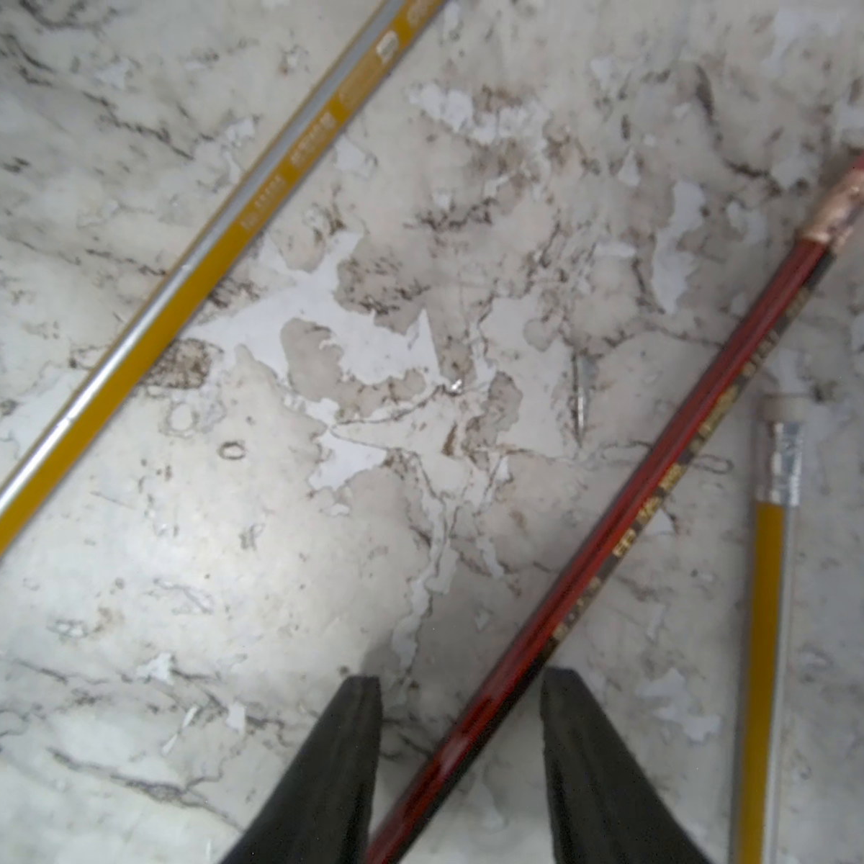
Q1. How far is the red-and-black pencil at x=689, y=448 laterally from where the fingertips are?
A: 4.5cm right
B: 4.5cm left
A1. A

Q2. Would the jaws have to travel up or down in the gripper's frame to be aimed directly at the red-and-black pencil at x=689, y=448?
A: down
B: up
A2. B

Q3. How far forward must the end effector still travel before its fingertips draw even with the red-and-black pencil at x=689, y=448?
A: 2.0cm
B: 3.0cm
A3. A

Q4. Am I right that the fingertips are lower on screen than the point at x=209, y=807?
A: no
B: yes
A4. A

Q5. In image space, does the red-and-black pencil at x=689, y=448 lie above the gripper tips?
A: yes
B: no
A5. A

